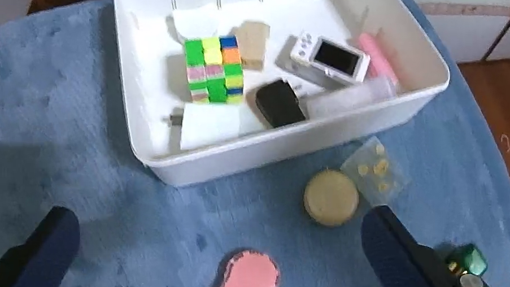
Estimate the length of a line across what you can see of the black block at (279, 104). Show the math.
True span ≈ 4.2 cm
Edges: (259, 112), (297, 97)
Span in pixels = sqrt((297 - 259)^2 + (112 - 97)^2) = 41 px
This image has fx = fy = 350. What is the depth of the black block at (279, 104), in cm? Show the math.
Distance = focal length * true span / span in pixels = 350 * 4.2 / 41 = 35.9 cm
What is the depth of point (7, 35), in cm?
44.7
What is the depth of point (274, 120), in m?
0.34
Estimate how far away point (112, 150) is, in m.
0.35
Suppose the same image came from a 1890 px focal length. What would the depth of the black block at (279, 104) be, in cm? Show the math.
Distance = focal length * true span / span in pixels = 1890 * 4.2 / 41 = 193.6 cm
